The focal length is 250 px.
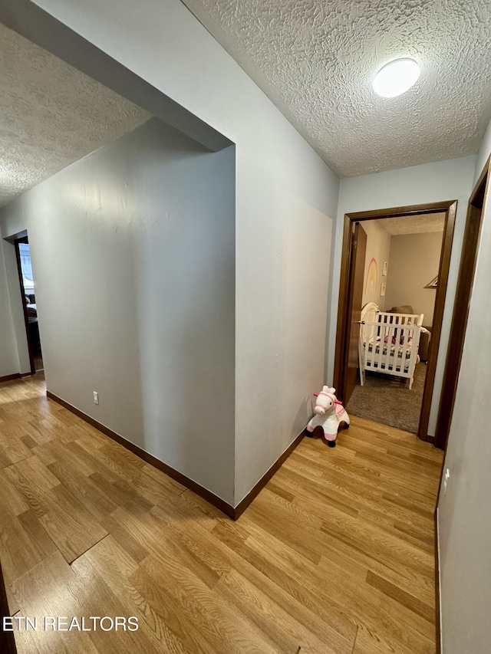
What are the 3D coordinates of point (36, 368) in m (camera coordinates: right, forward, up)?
(-3.38, 4.08, -0.67)

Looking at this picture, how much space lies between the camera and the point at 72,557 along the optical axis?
4.35ft

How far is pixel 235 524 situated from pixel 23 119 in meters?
2.76

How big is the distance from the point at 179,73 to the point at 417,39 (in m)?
0.97

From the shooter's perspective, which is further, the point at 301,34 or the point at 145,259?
the point at 145,259

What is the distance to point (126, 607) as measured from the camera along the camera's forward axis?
1119 mm

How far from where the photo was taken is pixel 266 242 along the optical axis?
1.52 metres

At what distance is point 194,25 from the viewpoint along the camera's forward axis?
38.2 inches

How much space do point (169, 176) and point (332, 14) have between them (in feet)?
3.22

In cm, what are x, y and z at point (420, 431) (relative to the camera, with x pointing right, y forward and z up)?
(162, 233, -97)

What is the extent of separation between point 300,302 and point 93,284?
1718mm

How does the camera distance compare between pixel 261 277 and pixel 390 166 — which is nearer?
pixel 261 277

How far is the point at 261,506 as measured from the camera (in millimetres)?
1639

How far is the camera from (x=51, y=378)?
9.82 ft

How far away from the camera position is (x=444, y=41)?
1.02 meters

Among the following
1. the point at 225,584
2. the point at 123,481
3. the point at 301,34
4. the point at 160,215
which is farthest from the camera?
the point at 123,481

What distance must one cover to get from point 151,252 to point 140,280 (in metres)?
0.23

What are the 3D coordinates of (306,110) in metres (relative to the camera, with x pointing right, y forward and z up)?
(0.36, 1.47, 1.26)

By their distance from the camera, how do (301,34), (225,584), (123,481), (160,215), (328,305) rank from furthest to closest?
1. (328,305)
2. (123,481)
3. (160,215)
4. (225,584)
5. (301,34)

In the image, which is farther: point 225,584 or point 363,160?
point 363,160

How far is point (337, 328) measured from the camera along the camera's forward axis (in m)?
2.65

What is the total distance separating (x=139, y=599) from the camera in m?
1.15

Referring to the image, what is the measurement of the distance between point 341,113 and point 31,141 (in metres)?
2.07
